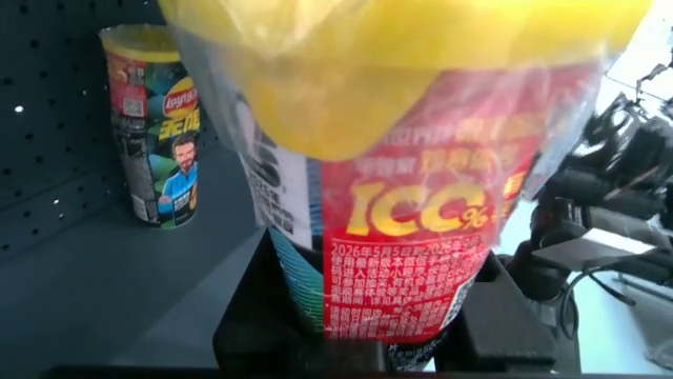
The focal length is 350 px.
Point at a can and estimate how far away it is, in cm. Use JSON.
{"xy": [153, 90], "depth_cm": 28.5}
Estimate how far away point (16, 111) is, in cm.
27.3
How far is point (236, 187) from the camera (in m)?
0.470
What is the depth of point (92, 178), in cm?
35.8
